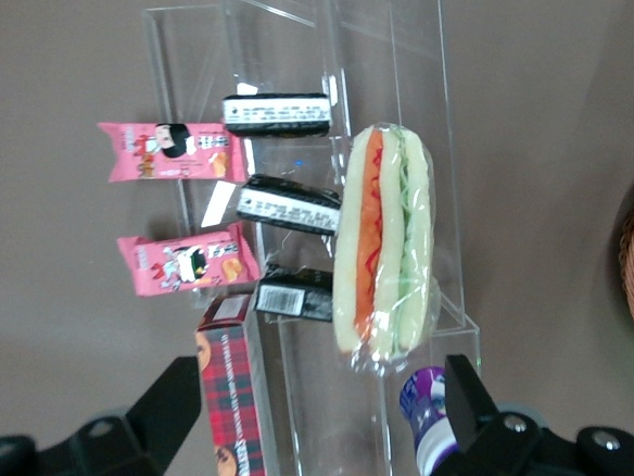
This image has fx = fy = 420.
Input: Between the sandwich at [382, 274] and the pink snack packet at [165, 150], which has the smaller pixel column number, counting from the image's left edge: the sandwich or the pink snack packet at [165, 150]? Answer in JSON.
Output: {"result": "the pink snack packet"}
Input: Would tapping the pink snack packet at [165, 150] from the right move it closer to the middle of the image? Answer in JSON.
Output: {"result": "no"}
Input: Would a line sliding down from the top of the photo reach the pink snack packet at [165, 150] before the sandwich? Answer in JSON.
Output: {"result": "yes"}
